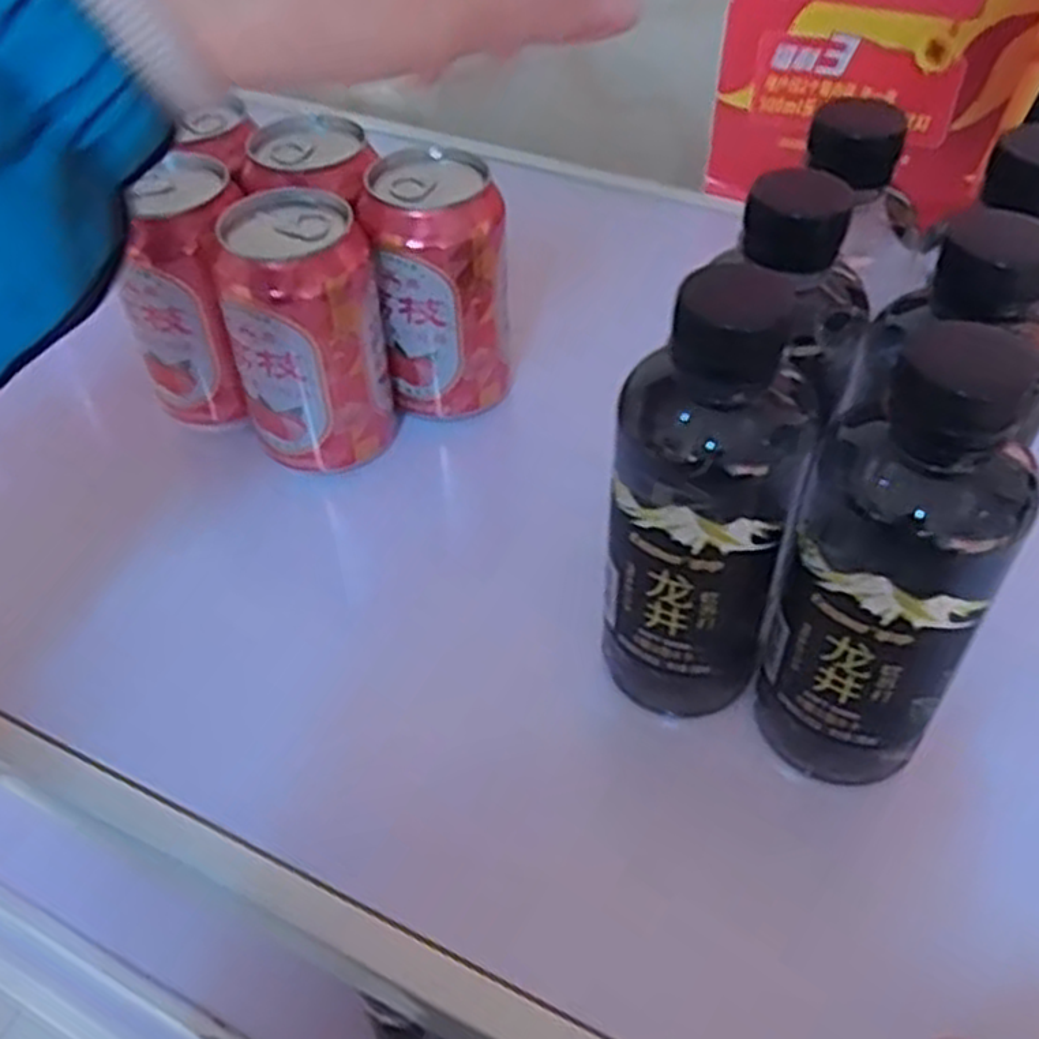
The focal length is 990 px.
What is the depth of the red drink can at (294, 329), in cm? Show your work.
Edge pixels: (278, 188), (331, 471)
Actual size ≈ 12.5 cm
Size in the image = √((331 − 278)² + (471 − 188)²) = 288 px
Depth = focal length × actual size / size in the image = 990 × 12.5 / 288 = 43.0 cm
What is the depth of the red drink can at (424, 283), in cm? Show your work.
Edge pixels: (415, 146), (469, 416)
Actual size ≈ 12.6 cm
Size in the image = √((469 − 415)² + (416 − 146)²) = 275 px
Depth = focal length × actual size / size in the image = 990 × 12.6 / 275 = 45.4 cm
